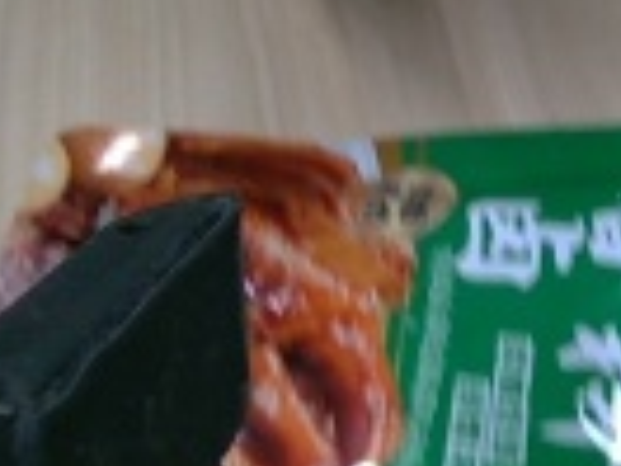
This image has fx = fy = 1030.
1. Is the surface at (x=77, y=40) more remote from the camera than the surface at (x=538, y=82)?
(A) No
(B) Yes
B
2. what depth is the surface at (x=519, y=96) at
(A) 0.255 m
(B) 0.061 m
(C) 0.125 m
A
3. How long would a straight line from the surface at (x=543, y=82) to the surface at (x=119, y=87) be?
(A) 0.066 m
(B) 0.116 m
B
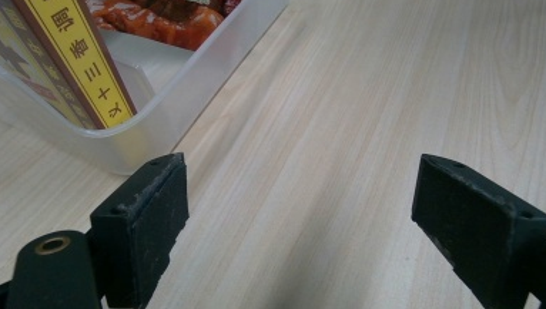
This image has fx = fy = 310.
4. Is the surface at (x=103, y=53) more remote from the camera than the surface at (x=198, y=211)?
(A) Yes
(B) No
B
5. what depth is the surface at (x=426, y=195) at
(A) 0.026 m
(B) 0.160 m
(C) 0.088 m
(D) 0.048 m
C
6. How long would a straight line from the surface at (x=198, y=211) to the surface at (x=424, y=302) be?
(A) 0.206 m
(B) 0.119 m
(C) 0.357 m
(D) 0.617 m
B
